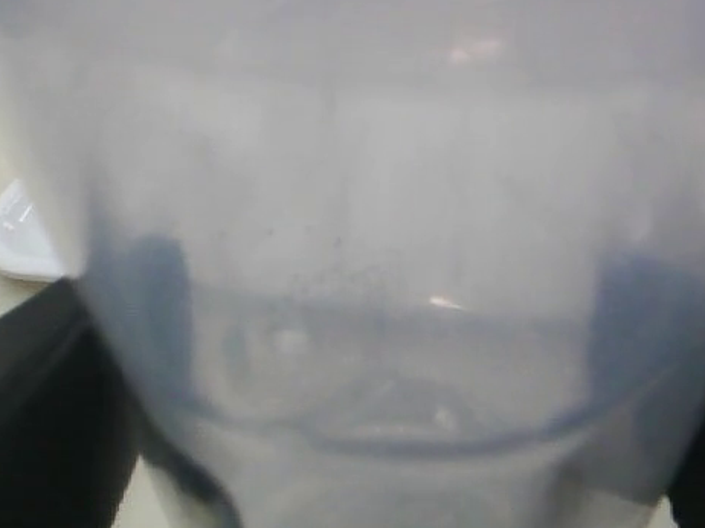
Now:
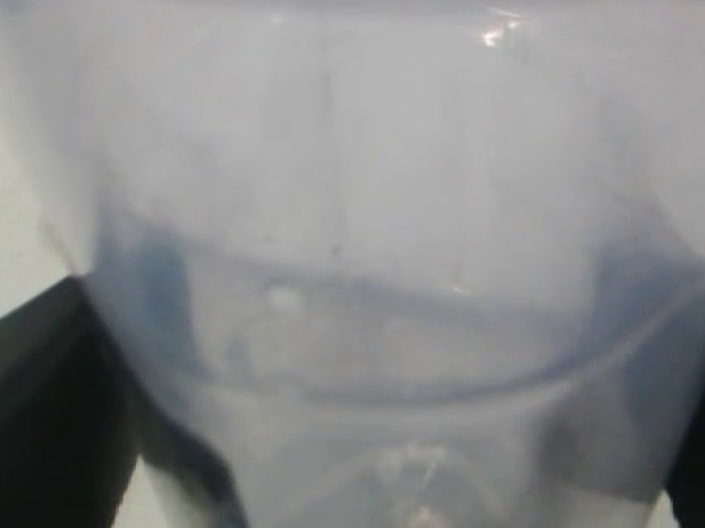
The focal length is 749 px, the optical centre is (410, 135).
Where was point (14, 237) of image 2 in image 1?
out of view
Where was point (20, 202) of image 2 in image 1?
out of view
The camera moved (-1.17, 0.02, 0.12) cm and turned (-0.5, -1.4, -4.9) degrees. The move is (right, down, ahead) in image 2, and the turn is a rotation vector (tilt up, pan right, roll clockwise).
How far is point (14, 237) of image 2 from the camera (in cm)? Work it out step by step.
Match in image 1: out of view, so can't triangulate
Estimated depth ~ 24.3 cm
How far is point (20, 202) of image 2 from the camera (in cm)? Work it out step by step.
Match in image 1: out of view, so can't triangulate
Estimated depth ~ 25.8 cm
